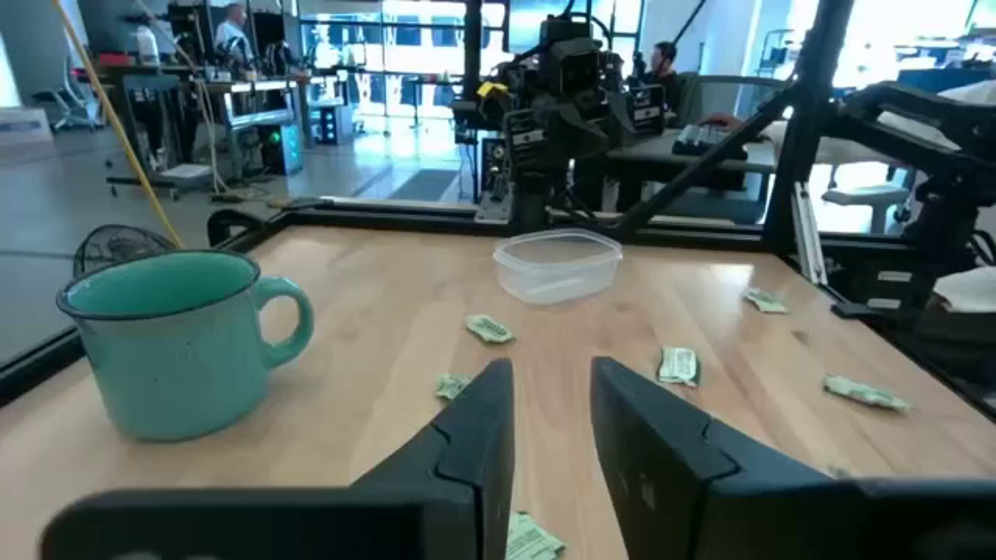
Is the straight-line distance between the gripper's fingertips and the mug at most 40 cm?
Yes
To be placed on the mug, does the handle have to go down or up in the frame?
down
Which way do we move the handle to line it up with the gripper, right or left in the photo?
right
